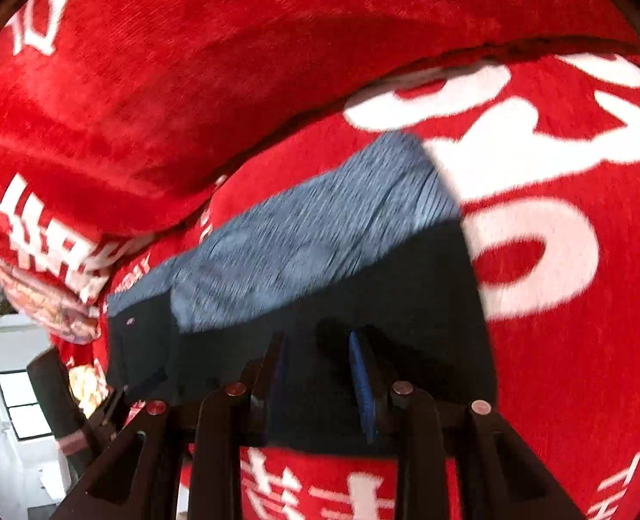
Less than 5.2 cm between the lens and the spot at pixel column 478, row 331? Format: JSON

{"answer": false}

Is the spot at pixel column 289, row 216 farther from the camera than the spot at pixel column 513, row 343, or is it the other way around? Format: JSON

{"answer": "spot at pixel column 289, row 216"}

Could you estimate how far the spot at pixel column 265, row 202 is from the camera? [centimetres] Format: JSON

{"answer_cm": 20.4}

What's the z-distance of the spot at pixel column 247, row 242 from the camera? [centimetres] Format: JSON

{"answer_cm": 20.0}

Roughly how far is the spot at pixel column 233, row 68 from the spot at pixel column 289, row 216 in the actual scene? [centimetres] Format: JSON

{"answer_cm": 11.0}

which one is more distant the spot at pixel column 233, row 68 or the spot at pixel column 212, row 141
Format: JSON

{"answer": "spot at pixel column 212, row 141"}

